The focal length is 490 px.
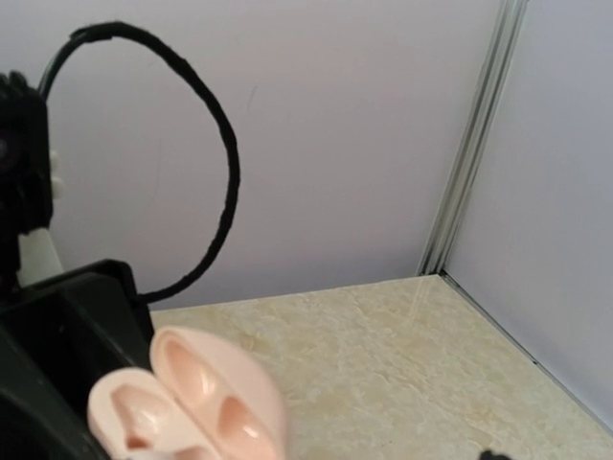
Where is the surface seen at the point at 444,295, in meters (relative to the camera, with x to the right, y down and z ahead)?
(0.250, 0.114, 0.834)

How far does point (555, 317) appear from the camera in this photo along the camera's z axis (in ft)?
2.314

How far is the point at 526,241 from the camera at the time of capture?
0.752m

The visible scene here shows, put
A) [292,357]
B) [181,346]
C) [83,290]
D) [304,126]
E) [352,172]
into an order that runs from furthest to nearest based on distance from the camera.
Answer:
[352,172] → [304,126] → [292,357] → [83,290] → [181,346]

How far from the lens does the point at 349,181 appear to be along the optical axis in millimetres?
769

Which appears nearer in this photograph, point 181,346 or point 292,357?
point 181,346

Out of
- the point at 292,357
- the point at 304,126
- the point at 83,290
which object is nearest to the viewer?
the point at 83,290

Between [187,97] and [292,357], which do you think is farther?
[292,357]

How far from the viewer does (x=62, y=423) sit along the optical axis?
113 mm

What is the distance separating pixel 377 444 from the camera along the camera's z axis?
1.732 ft

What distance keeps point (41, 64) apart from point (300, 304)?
0.483 meters

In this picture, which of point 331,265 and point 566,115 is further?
point 331,265

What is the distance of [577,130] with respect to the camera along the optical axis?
0.652 meters

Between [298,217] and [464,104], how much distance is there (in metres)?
0.342

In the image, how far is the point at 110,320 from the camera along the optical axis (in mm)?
149

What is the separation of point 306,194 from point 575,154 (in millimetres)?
408

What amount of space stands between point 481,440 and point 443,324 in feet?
0.761

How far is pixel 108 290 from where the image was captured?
0.535 ft

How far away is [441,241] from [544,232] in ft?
0.737

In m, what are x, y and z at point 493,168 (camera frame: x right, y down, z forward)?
(0.330, -0.107, 0.804)

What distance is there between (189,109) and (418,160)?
15.81 inches

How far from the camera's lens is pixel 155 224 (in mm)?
658

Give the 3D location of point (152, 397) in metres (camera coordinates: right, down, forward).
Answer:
(-0.038, 0.042, 0.117)
